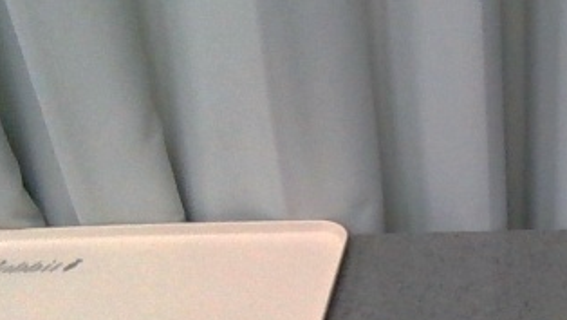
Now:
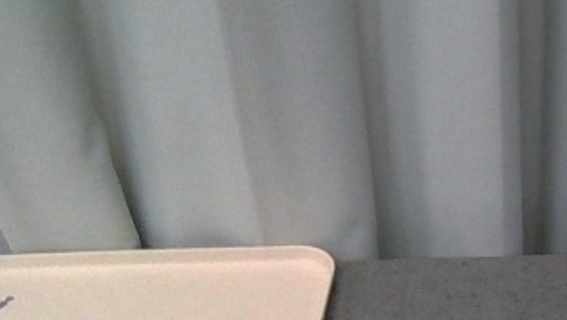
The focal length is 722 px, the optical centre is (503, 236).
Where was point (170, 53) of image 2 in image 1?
[217, 55]
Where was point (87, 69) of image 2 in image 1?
[149, 69]
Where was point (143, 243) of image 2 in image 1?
[188, 216]
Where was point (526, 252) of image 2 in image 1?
[510, 226]
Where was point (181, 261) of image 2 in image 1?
[219, 232]
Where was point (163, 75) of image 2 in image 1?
[210, 73]
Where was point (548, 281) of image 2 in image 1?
[526, 249]
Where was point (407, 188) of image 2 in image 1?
[409, 172]
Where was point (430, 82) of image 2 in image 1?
[427, 80]
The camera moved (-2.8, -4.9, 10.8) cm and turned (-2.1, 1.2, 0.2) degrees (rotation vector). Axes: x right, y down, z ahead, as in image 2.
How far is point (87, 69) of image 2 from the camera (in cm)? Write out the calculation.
In image 1: (149, 69)
Lens distortion: small
With the camera's turn undone = (149, 69) rotated by (2.1, -1.2, -0.2) degrees = (126, 40)
Shift in x = 126 - 87 = 39 px
Pixels from centre = 126 - 503 = -377 px
Depth = (focal length * move right - pixels from centre * move ahead) / shift = (722 * (-2.8) - (-377) * 10.8) / 39 = (-2021.6 - (-4071.6)) / 39 = 2050 / 39 = 52.6 cm
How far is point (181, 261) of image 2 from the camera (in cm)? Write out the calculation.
In image 1: (219, 232)
Lens distortion: small
With the camera's turn undone = (219, 232) rotated by (2.1, -1.2, -0.2) degrees = (201, 206)
Shift in y = 206 - 261 = -55 px
Pixels from centre = 206 - 236 = -30 px
Depth = (focal length * move down - pixels from centre * move ahead) / shift = (722 * (-4.9) - (-30) * 10.8) / (-55) = (-3537.8 - (-324)) / (-55) = -3213.8 / (-55) = 58.4 cm
